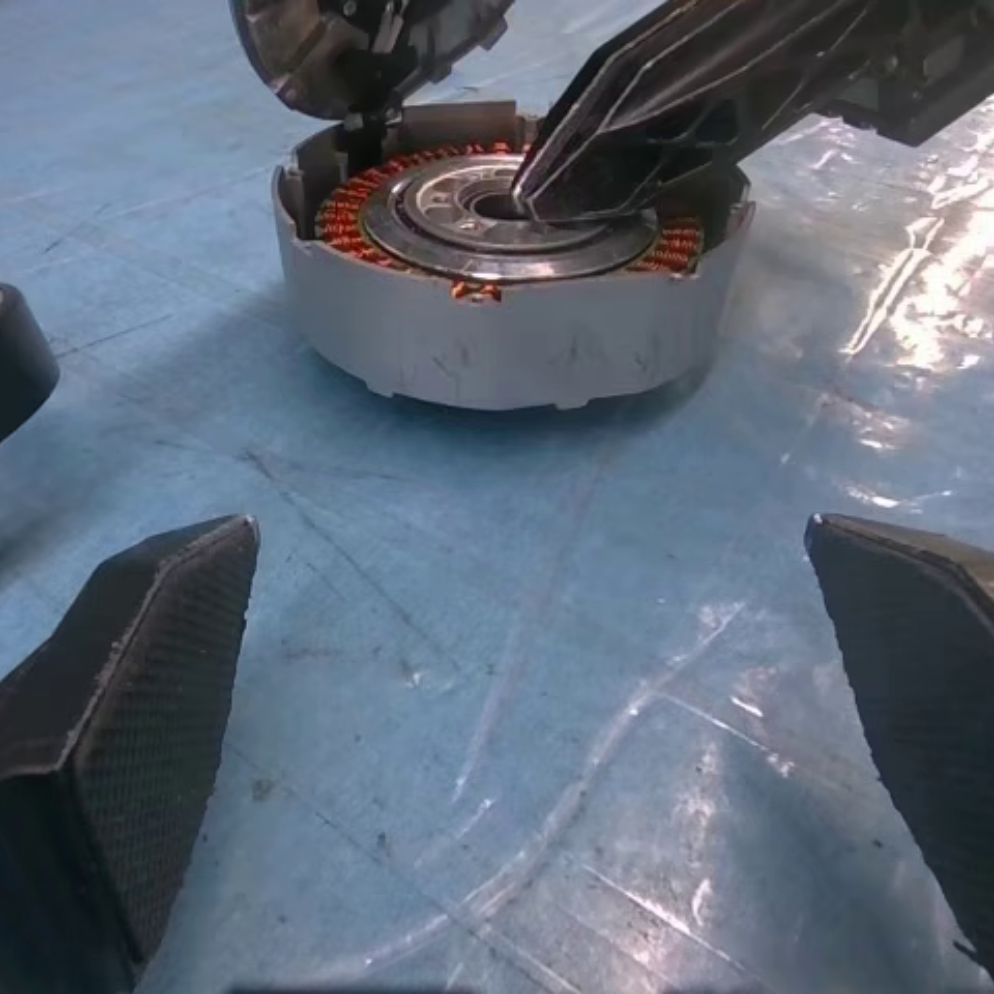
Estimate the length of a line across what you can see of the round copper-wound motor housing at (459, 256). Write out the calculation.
Physical size ≈ 8.3 cm
Endpoints: (282, 256), (738, 256)
Apparent size = 738 - 282 = 456 px
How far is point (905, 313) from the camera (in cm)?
19.3
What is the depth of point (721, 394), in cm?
16.9
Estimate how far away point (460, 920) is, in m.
0.09
